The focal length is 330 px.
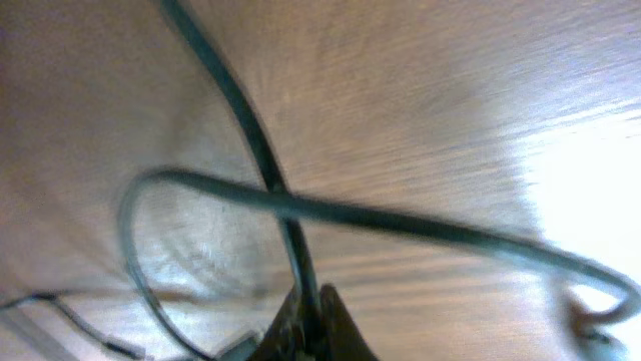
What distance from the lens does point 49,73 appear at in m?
0.11

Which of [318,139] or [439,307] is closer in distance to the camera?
[318,139]

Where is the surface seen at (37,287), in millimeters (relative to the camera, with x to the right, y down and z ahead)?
(-157, 60, 180)

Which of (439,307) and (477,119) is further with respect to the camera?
(439,307)

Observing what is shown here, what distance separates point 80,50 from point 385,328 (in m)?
0.17

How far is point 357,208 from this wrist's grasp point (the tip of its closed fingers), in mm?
39

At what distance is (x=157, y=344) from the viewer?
0.622ft

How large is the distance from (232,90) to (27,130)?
0.09 meters

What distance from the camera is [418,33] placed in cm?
9.1

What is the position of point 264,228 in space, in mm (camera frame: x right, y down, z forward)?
(-22, 20, 134)

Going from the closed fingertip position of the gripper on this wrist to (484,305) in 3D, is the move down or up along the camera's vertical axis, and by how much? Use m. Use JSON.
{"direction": "down", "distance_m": 0.018}

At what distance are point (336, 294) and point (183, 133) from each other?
0.08 meters

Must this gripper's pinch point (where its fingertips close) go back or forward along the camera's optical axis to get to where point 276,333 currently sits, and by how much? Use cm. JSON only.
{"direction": "back", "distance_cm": 3.1}

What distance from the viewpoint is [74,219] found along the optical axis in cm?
14.9

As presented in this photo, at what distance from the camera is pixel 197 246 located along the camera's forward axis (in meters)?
0.14

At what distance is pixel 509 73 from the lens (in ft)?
0.30

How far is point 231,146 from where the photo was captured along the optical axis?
0.12 metres

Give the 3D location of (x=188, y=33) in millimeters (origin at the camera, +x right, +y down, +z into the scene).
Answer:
(-40, -45, 100)

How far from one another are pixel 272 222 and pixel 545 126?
0.325 feet

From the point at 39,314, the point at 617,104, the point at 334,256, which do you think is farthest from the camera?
the point at 39,314

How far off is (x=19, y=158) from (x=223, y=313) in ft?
0.37

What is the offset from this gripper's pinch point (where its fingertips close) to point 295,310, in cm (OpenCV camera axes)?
(-0.5, -0.5, -2.1)

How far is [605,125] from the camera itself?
95 mm

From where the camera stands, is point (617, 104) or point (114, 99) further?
point (114, 99)

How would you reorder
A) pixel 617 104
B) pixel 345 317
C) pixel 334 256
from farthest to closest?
pixel 334 256 → pixel 617 104 → pixel 345 317

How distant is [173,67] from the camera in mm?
106
